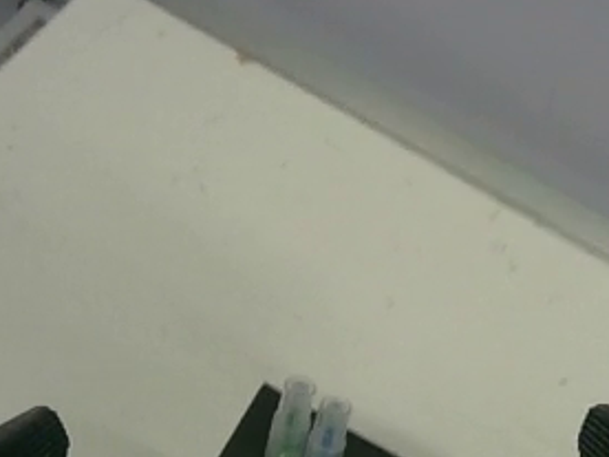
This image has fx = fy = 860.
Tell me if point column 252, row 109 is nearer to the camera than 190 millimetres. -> No
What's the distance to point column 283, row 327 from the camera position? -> Around 389 millimetres
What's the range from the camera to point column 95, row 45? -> Around 462 millimetres
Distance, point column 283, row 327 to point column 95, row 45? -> Around 184 millimetres
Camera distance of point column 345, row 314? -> Around 396 millimetres
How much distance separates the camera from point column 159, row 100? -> Around 448 millimetres
